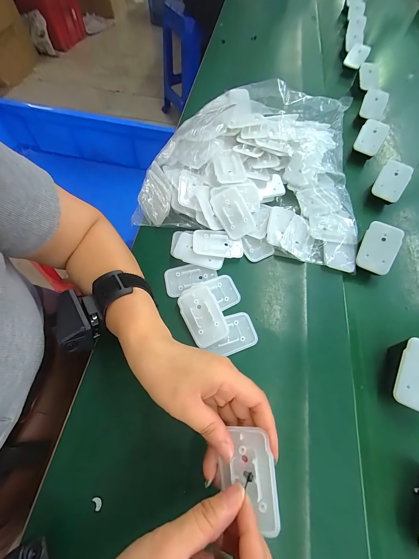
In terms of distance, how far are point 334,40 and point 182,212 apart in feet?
2.517

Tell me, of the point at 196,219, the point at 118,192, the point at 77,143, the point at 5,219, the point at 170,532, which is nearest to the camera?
the point at 170,532

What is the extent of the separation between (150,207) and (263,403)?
29.6 cm

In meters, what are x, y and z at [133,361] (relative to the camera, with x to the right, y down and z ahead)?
(-0.065, 0.070, 0.201)

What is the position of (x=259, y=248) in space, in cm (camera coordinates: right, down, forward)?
(7.1, -4.4, 33.4)

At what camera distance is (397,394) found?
240 mm

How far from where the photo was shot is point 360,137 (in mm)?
400

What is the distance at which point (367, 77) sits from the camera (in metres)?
0.490

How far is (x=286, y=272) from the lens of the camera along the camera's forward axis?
32.1 cm

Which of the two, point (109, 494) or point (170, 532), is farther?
point (109, 494)

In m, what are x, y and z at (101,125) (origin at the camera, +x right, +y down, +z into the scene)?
(-0.290, -0.412, 0.631)

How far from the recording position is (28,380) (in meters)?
0.214

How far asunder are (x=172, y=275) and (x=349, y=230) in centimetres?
25.1

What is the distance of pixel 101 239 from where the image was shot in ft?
0.934

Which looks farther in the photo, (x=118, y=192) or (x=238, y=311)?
(x=118, y=192)

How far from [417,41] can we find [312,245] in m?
1.119

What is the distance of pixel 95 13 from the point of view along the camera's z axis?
152.4 centimetres

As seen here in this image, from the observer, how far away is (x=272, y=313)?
29.8 cm

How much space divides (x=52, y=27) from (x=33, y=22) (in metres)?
0.105

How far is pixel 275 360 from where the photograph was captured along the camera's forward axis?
27.2cm

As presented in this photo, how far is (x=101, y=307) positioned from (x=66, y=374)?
134mm

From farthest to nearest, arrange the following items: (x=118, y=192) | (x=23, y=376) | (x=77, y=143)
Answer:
(x=118, y=192) → (x=77, y=143) → (x=23, y=376)

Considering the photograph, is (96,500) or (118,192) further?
(118,192)
